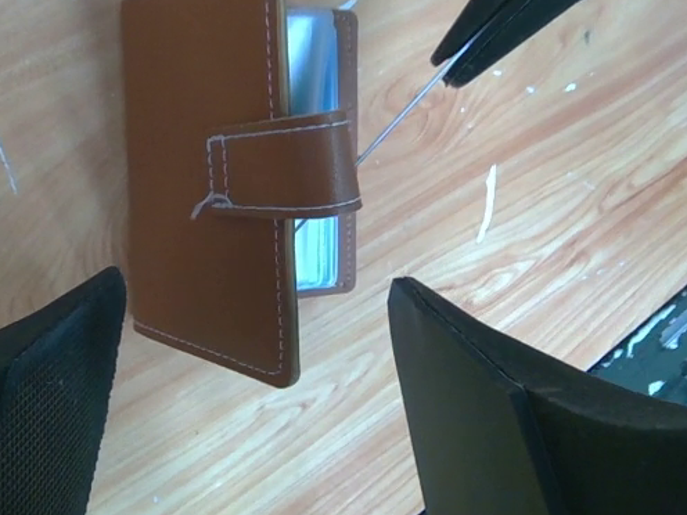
Query: Q: how far are the fingertips from the brown cover at <238, 168>? Measure in mm. Just the number.
Result: 30
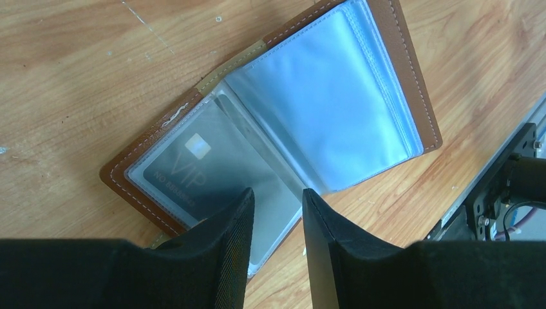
Query: Q: how far are the fingertips from the brown cover at <169, 225>? Measure in mm. Just the number.
Result: 55
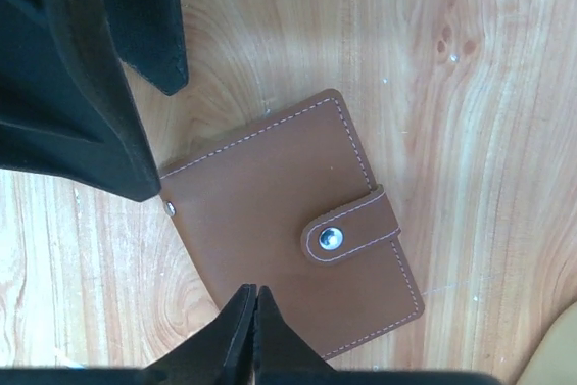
Query: Q: how far are the fingertips from the brown card holder at <280, 184>? Measure in mm. Just the number.
Result: 49
